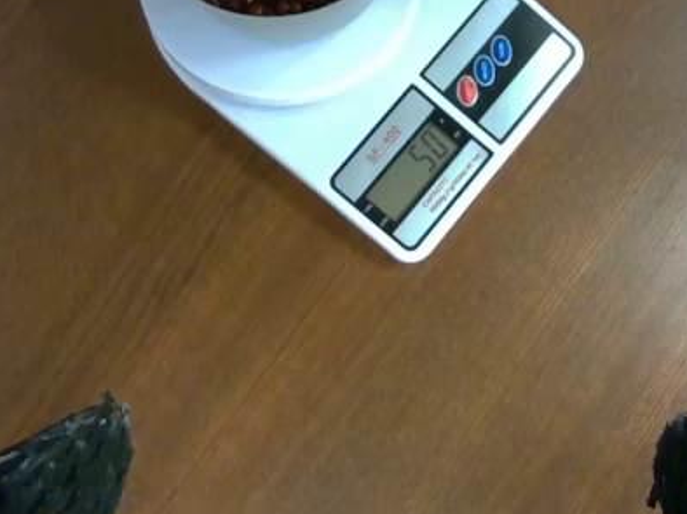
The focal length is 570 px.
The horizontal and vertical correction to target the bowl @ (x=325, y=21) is 33 millimetres left and 51 millimetres up.
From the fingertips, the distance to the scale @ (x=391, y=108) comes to 220 millimetres.
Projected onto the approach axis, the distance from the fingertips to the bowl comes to 192 millimetres.
